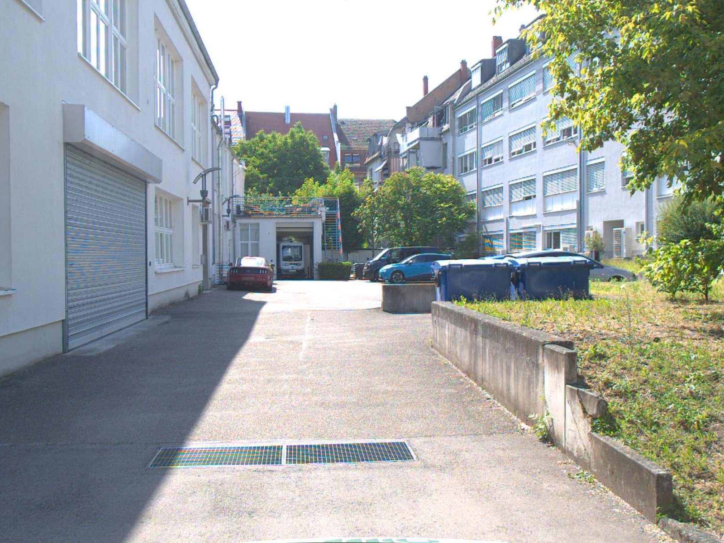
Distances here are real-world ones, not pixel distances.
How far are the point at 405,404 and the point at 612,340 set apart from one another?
7.24 feet

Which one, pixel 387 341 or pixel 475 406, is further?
pixel 387 341

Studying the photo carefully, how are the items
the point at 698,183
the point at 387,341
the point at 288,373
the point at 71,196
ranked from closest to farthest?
1. the point at 698,183
2. the point at 288,373
3. the point at 71,196
4. the point at 387,341

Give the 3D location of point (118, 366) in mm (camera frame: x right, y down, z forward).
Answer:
(-3491, 1302, 10383)

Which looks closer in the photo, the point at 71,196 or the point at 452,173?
the point at 71,196

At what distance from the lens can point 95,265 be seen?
519 inches

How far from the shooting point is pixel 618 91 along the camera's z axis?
7103 mm

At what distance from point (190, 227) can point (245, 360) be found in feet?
48.3

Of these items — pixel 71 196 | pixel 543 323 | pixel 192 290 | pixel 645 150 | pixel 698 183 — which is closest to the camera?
pixel 698 183

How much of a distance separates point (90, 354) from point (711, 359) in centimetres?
916

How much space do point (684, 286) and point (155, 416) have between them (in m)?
7.57

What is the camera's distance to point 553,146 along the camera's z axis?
42.5 m

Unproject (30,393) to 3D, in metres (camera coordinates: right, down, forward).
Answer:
(-3.84, 1.35, 8.38)

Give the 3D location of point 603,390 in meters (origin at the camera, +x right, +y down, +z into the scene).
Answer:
(1.84, 0.86, 5.62)

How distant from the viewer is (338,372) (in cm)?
968

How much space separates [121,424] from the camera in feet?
22.8

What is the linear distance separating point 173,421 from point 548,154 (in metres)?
39.0

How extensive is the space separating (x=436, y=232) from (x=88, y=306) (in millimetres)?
40650

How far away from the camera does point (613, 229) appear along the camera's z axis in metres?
37.2

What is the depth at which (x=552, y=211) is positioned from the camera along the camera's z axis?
42.8 meters

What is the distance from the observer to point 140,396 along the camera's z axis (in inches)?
324

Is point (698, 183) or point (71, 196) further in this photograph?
point (71, 196)

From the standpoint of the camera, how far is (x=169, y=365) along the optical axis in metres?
10.4
